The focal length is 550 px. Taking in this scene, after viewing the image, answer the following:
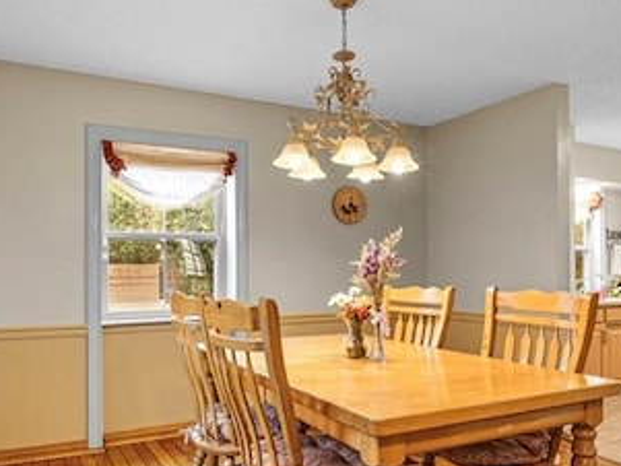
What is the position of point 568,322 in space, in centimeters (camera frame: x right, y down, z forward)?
(102, 36, 215)

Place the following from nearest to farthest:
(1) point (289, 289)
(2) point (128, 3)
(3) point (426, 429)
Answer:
(3) point (426, 429)
(2) point (128, 3)
(1) point (289, 289)

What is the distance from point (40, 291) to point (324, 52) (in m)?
2.27

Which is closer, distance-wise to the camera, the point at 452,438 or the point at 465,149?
the point at 452,438

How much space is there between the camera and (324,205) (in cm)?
444

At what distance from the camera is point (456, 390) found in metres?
1.71

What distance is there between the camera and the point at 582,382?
178 cm

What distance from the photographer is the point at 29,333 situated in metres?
3.38

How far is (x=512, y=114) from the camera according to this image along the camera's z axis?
162 inches

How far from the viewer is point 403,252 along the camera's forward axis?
482cm

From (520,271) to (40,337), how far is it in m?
3.27

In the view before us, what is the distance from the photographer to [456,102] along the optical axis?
4262 mm

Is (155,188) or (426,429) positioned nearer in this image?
(426,429)

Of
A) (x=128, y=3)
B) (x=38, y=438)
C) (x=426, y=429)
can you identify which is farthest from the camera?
(x=38, y=438)

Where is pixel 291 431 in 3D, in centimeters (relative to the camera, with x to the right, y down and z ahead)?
(-5, 57, 153)

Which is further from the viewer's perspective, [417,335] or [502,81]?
[502,81]

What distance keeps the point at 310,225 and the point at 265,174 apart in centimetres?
54

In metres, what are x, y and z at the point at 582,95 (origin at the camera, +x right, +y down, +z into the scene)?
(1.98, -0.99, 4.05)

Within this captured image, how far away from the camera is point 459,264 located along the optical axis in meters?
4.54

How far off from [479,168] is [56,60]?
3.07 meters

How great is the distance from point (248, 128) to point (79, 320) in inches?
70.2

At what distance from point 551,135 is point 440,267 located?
1.44m

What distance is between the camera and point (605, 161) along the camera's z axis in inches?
221
